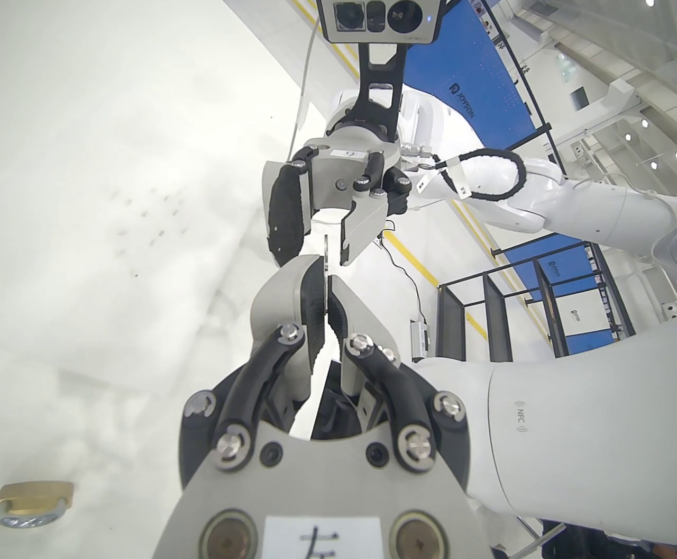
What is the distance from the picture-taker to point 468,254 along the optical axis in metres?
3.25

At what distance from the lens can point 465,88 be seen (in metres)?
2.39

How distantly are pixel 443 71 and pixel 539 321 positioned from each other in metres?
5.40

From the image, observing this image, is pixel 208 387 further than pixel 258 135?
No

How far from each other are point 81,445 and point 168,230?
0.667 feet

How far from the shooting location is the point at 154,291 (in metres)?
0.24

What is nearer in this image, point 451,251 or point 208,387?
point 208,387

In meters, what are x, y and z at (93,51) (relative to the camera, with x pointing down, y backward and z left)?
(-0.260, -0.253, 0.268)

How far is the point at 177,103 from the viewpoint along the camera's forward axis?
31.5 cm

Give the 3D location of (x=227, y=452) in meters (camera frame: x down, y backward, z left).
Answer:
(0.041, -0.059, 0.024)

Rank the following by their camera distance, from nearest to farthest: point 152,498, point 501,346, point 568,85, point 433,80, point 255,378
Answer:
1. point 255,378
2. point 152,498
3. point 501,346
4. point 433,80
5. point 568,85

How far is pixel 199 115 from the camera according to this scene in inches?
13.09

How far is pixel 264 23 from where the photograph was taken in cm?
170.4

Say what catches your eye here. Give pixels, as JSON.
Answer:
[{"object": "key", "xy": [326, 252]}]

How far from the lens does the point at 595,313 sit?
3900 millimetres

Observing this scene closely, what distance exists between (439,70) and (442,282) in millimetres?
2046

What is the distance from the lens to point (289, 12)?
1.97 meters

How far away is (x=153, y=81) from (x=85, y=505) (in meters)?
0.44
